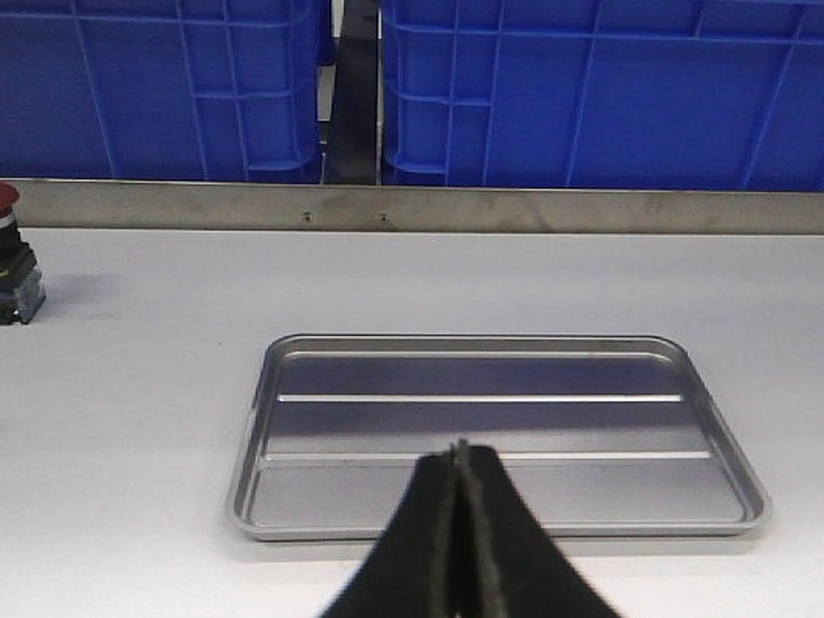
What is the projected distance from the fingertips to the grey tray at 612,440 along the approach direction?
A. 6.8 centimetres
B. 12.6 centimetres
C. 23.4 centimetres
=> C
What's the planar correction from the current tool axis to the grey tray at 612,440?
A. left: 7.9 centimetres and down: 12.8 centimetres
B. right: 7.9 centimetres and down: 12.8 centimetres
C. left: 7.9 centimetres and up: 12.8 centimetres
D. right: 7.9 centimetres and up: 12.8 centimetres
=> B
